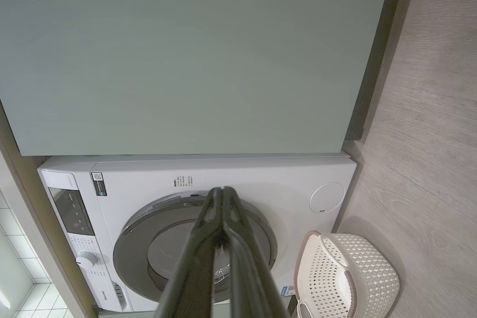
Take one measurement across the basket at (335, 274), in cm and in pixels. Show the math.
Physical size ≈ 31.3 cm
Edges: (294, 274), (396, 274)
Size in pixels = 396 - 294 = 102 px
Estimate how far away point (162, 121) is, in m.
0.503
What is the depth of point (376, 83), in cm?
57.7
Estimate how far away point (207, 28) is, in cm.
42.9
